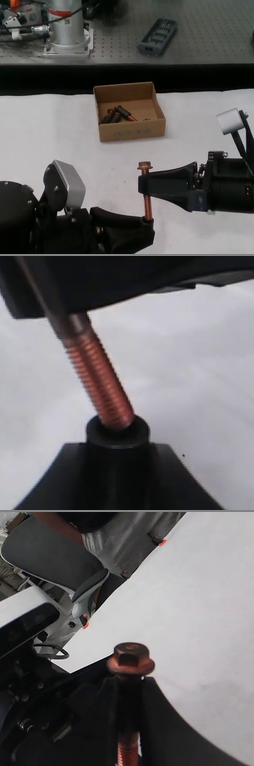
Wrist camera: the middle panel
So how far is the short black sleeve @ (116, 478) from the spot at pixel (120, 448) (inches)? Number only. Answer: 0.4
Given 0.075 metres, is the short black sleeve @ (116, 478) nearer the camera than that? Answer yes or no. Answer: no
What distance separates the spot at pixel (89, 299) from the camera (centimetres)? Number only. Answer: 9.2
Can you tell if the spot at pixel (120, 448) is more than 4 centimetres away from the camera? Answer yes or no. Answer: yes
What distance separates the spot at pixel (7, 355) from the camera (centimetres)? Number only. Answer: 35.2
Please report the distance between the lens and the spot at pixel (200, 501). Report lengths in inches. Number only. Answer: 3.4
